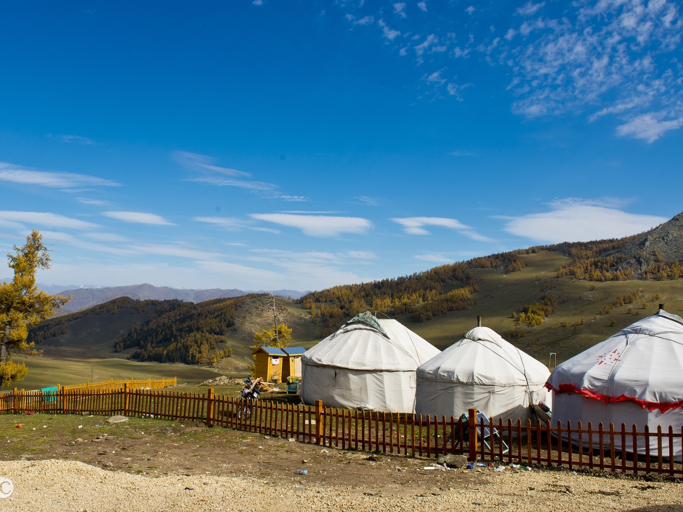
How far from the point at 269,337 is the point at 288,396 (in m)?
19.6

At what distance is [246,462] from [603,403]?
8647mm

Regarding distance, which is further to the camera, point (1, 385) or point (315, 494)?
point (1, 385)

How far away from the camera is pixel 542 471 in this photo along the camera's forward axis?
967 cm

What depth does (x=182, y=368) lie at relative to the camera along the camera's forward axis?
69930 millimetres

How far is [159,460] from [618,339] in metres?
12.0

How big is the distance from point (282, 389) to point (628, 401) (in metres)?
19.1

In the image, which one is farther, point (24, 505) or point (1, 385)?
point (1, 385)

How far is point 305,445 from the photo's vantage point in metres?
12.0

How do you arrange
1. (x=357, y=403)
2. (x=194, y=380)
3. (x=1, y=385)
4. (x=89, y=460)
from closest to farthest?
(x=89, y=460) < (x=357, y=403) < (x=1, y=385) < (x=194, y=380)

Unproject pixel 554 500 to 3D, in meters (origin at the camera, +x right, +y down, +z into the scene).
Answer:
(3.31, 3.79, 7.66)

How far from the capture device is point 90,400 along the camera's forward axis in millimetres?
16981

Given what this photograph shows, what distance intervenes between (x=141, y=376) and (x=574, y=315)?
211 feet

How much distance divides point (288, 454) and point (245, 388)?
257 inches

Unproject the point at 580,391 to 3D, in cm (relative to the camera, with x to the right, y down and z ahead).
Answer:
(595, 338, 1228)

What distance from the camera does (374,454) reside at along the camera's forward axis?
11.1 m

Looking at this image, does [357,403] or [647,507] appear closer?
[647,507]

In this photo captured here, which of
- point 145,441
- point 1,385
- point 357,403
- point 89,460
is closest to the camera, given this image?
point 89,460

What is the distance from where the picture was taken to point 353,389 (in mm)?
18234

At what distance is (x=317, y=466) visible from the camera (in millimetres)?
9878

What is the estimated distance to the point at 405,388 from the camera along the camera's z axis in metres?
18.4

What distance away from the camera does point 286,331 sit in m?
43.0

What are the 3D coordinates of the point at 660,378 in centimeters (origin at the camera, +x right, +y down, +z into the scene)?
(745, 286, 1154)
